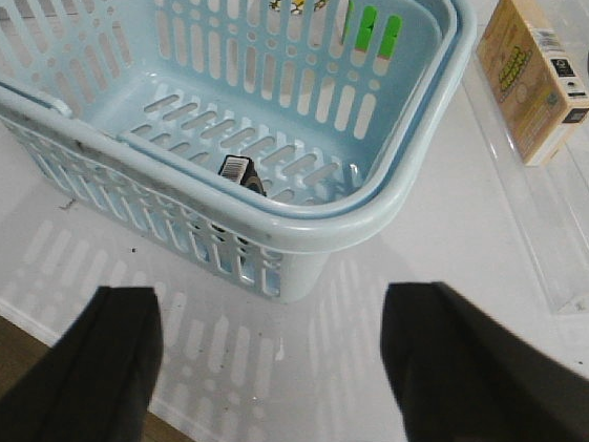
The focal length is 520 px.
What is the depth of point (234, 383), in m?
0.378
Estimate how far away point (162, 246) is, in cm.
43.0
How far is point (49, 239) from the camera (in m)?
0.436
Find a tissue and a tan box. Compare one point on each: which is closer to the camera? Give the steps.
Tissue: at (244, 173), depth ≈ 40.0 cm
Tan box: at (537, 74), depth ≈ 45.8 cm
Comparison: 40.0 < 45.8
Closer to the camera: tissue
